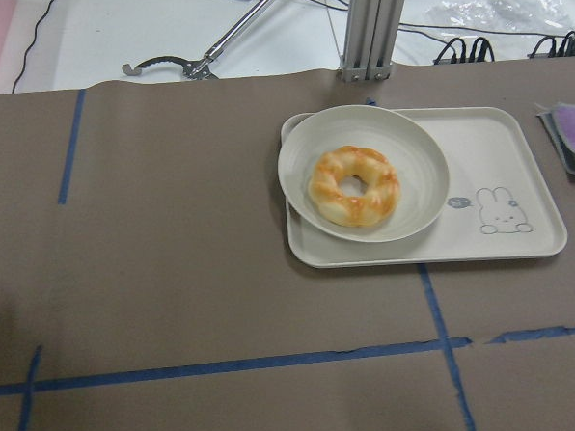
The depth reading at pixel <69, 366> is 43 centimeters.
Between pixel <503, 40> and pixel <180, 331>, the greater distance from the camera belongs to pixel <503, 40>.
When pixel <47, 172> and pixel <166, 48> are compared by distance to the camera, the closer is pixel <47, 172>.
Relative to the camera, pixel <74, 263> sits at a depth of 49 centimeters.
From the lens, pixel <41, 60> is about 81 centimeters away.
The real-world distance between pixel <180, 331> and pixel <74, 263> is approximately 14 centimeters.
